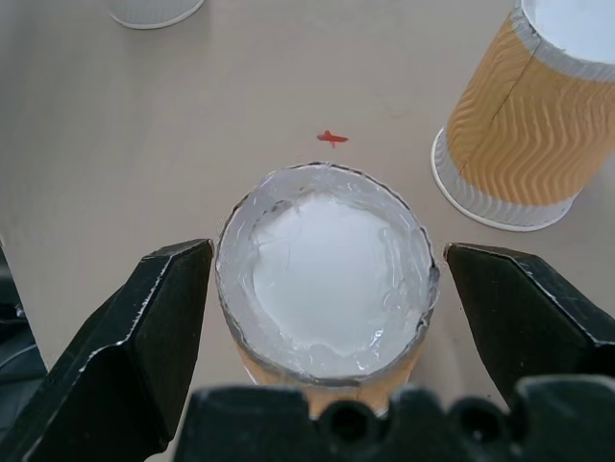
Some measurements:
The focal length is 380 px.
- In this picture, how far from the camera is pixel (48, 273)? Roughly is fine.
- Around 0.18 m
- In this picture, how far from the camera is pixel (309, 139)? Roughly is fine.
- Around 0.21 m
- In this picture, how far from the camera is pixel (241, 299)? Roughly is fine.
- Around 0.09 m
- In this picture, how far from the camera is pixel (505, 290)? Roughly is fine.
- Around 0.08 m
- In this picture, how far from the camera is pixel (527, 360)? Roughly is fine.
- Around 0.07 m
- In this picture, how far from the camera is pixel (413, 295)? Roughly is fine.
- Around 0.09 m
